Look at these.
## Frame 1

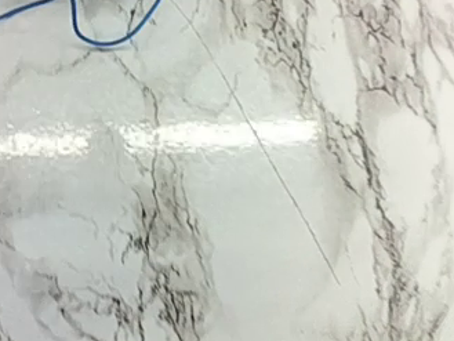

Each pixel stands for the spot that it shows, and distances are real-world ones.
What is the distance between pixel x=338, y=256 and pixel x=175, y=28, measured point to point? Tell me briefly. Estimated: 14.0 centimeters.
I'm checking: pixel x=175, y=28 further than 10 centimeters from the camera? Yes
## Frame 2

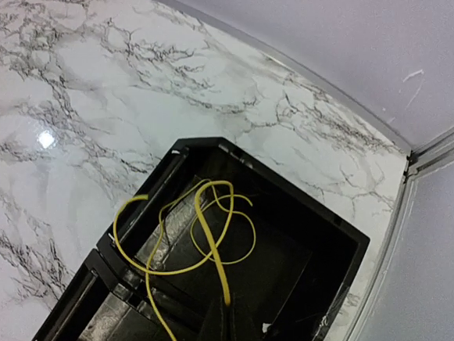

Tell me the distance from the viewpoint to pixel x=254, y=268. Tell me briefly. Pixel x=254, y=268 sits about 23.7 centimeters away.
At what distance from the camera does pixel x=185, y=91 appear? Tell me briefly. That's 29.7 centimeters.
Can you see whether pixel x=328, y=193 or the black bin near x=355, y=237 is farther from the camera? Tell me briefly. Probably pixel x=328, y=193.
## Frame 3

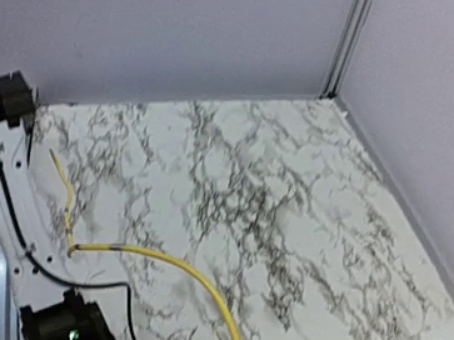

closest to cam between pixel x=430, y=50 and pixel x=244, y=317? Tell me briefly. Pixel x=244, y=317 is closer.
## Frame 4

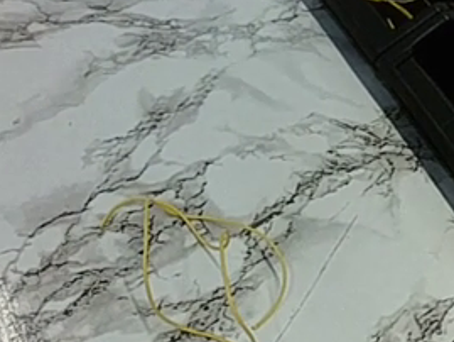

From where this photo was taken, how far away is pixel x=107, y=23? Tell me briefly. Pixel x=107, y=23 sits about 40.2 centimeters away.
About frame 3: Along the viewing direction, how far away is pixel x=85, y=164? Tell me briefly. Pixel x=85, y=164 sits about 77.0 centimeters away.
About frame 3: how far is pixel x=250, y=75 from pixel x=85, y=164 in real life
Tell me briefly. It comes to 46.8 centimeters.
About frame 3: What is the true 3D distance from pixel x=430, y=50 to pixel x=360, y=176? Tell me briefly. Roughly 29.6 centimeters.
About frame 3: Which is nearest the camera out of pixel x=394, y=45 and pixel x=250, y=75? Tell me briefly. Pretty sure it's pixel x=394, y=45.
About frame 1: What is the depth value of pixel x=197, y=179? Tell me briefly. The depth is 22.1 centimeters.
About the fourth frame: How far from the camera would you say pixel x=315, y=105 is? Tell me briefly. Roughly 41.4 centimeters from the viewpoint.
